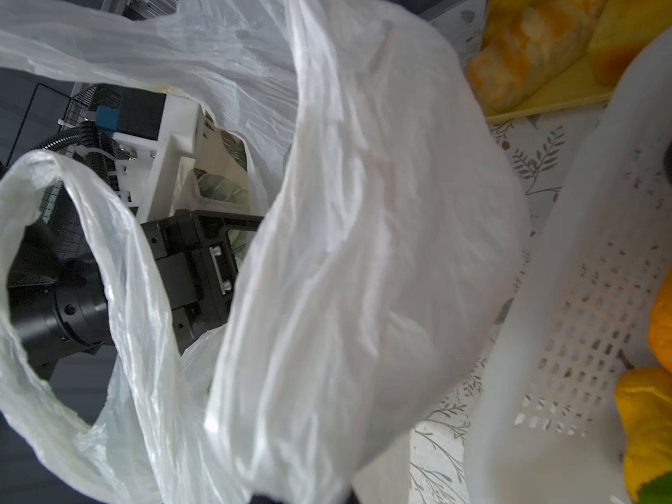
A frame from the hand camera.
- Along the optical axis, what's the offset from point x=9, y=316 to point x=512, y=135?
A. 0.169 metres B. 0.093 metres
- A
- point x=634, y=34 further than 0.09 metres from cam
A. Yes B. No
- A
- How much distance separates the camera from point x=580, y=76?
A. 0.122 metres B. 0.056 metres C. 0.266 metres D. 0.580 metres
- C
